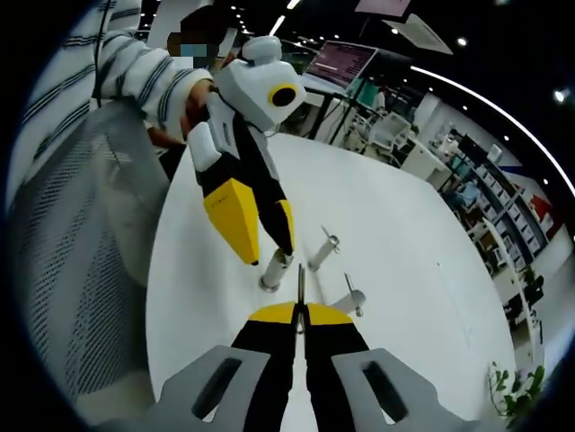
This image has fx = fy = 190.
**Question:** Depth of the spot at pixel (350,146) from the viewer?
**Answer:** Around 269.0 cm

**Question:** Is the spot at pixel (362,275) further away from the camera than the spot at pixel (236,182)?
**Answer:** Yes

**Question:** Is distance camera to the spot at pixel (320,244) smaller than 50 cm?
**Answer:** Yes

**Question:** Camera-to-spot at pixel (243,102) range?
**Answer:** Around 13.3 cm

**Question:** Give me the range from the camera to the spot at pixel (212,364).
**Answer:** Around 4.6 cm

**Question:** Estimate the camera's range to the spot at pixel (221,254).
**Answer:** Around 22.3 cm

